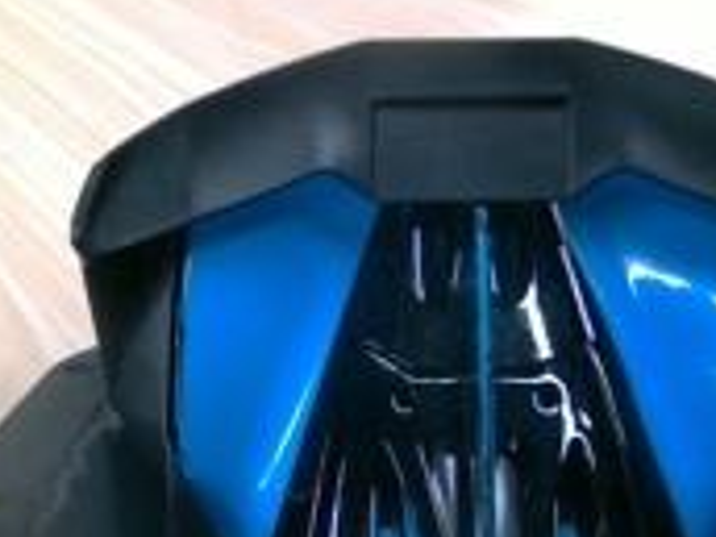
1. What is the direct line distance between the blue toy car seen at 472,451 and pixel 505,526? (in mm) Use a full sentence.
Measured in 3D, the distance from the blue toy car seen at 472,451 to pixel 505,526 is 7 mm.
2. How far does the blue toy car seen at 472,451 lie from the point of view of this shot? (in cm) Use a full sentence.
In this image, the depth of the blue toy car seen at 472,451 is roughly 8 cm.
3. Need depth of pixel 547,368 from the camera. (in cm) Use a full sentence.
The distance between the lens and pixel 547,368 is 8 cm.
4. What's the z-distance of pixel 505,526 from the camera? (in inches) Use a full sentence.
The z-distance from the camera to pixel 505,526 is 3 in.
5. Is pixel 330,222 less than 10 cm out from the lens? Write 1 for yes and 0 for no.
1
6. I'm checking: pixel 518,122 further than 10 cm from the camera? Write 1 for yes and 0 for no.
0
